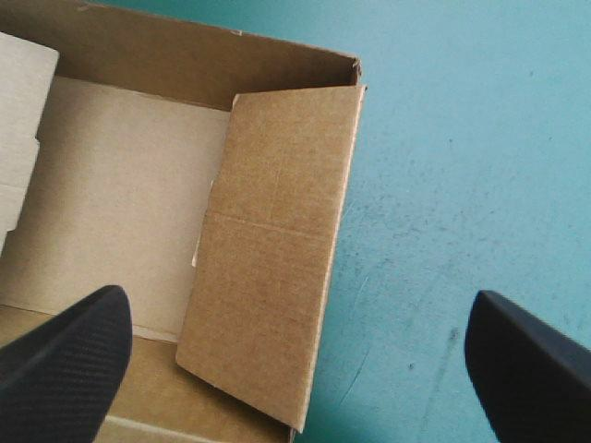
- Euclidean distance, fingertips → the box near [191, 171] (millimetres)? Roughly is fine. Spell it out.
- two hundred forty-two millimetres
